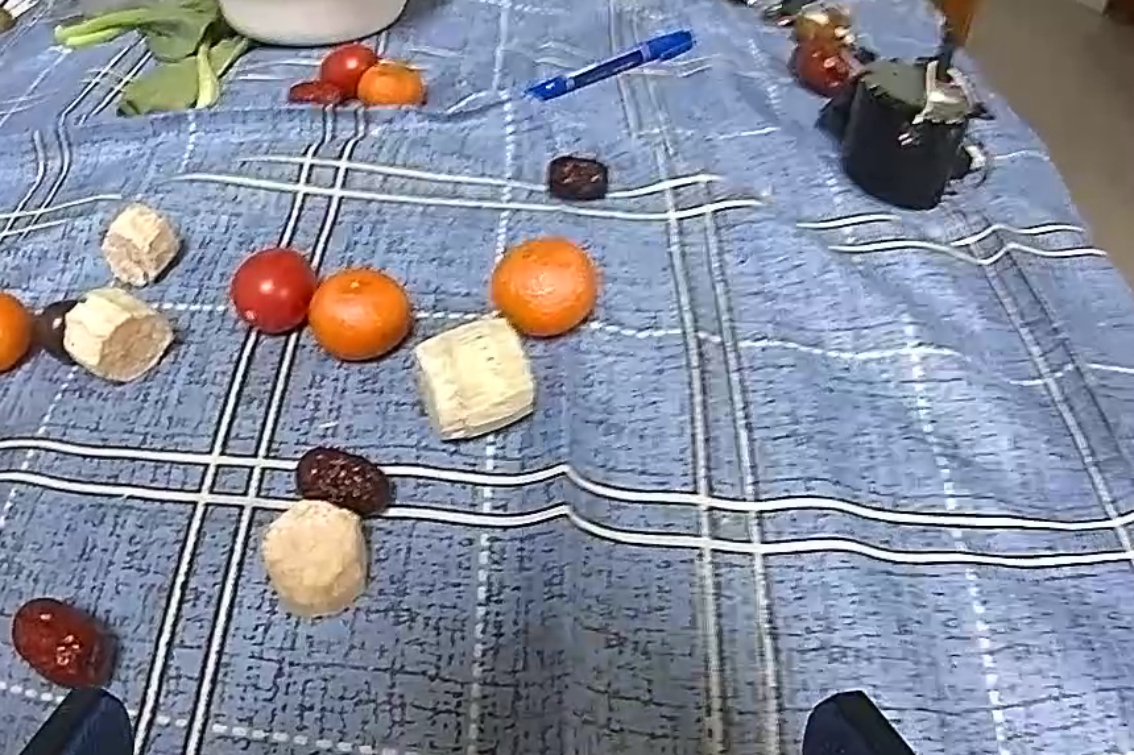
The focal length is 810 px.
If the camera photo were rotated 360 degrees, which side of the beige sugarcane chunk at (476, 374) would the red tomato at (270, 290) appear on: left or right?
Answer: left
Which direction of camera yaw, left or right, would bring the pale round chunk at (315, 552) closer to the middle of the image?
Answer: left
